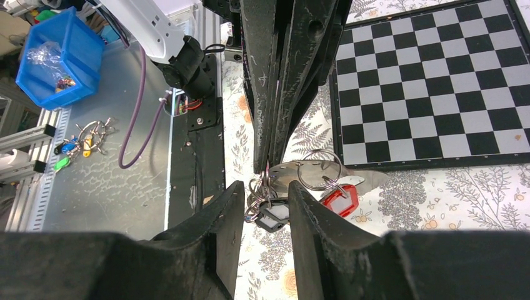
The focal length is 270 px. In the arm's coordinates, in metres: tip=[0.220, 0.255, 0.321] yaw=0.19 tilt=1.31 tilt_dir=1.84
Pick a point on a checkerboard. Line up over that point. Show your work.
Checkerboard: pixel (431, 95)
Going straight down, the gripper lands at: (273, 193)
Offset right in the image ≈ 0.190 m
Offset up in the image ≈ 0.221 m
Image right, in the arm's axes = (cos(yaw), sin(yaw)) = (cos(0.19), sin(0.19)) = (0.982, 0.189)
Image up, in the arm's axes = (-sin(yaw), cos(yaw)) = (-0.189, 0.982)
Move = offset right × image right + offset up × image up = 0.190 × (0.982, 0.189) + 0.221 × (-0.189, 0.982) = (0.145, 0.253) m
Target = tip + move = (0.220, 0.255) + (0.145, 0.253) = (0.365, 0.508) m
Length of the move = √(0.145² + 0.253²) = 0.292 m
Lined up to begin with (within 0.02 m)? 0.292 ≥ 0.02, so no
